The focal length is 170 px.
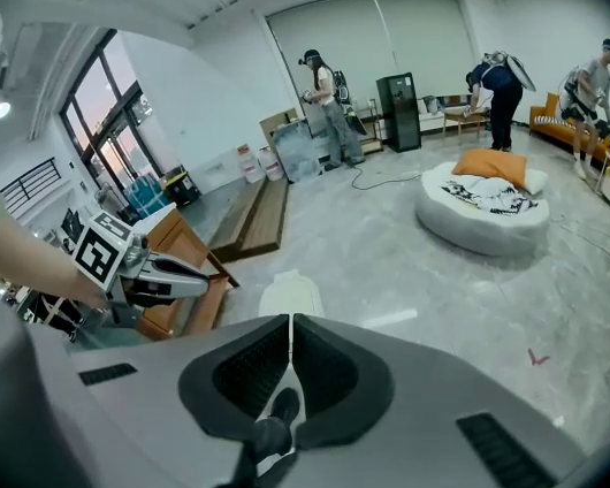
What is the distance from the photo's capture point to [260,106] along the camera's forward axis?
7.104 ft

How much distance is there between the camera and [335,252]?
1.238m

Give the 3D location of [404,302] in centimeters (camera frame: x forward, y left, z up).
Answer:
(82.6, -51.4, -30.4)

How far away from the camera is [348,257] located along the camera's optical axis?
116.7 cm

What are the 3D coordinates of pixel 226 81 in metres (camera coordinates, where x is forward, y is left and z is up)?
(1.861, 1.176, 2.482)

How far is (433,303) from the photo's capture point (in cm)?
76.2

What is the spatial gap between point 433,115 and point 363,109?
1.311 metres

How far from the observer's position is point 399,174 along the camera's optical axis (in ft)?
5.693

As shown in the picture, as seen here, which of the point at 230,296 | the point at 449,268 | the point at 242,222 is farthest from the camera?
the point at 242,222

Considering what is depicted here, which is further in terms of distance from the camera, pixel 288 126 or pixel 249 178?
pixel 249 178

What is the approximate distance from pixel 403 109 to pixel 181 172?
4.179m

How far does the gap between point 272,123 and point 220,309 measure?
2636 millimetres

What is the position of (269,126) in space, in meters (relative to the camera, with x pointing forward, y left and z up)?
(2.351, 0.534, 1.850)

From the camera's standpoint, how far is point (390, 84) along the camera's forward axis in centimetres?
157.4

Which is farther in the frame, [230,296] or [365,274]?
[230,296]

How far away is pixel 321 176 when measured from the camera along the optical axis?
2.335 meters

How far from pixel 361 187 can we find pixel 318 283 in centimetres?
122.6

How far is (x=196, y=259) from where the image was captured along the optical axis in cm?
91.8

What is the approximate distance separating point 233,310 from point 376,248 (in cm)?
108.3

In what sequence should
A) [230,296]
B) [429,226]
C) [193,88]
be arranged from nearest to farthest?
[429,226]
[230,296]
[193,88]

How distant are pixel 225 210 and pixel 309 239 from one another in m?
1.258

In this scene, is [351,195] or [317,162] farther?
[317,162]

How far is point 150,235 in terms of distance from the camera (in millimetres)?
649
